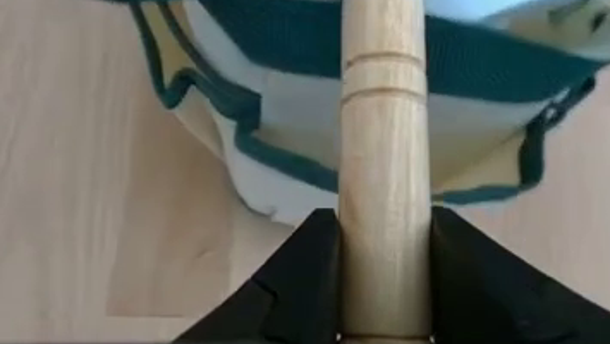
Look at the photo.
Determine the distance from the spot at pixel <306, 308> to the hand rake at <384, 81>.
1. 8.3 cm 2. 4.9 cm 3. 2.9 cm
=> 2.
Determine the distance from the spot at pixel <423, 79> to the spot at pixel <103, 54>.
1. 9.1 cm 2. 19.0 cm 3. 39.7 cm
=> 2.
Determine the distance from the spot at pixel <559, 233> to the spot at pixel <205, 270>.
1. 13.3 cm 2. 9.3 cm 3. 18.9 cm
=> 3.
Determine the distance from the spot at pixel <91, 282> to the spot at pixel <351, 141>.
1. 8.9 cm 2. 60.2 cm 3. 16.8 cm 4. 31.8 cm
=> 3.
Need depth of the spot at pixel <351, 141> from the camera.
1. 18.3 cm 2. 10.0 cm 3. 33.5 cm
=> 2.
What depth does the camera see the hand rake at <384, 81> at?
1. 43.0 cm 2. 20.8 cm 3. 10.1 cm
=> 3.
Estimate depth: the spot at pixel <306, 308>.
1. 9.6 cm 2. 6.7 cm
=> 2.
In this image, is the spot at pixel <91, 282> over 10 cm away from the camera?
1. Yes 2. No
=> 1.
